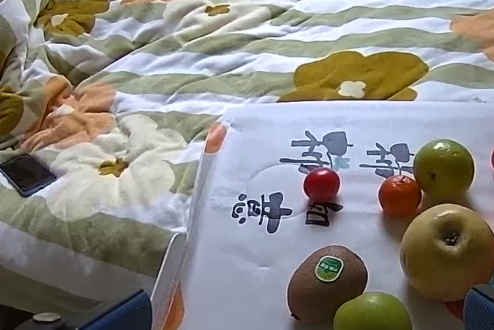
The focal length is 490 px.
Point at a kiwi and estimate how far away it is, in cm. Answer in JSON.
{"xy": [332, 274], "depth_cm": 33.9}
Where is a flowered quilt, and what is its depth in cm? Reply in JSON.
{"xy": [111, 80], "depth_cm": 101.3}
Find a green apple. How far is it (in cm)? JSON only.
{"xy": [371, 325], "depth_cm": 30.1}
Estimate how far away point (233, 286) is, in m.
0.383
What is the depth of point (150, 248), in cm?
66.7
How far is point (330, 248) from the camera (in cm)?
36.0
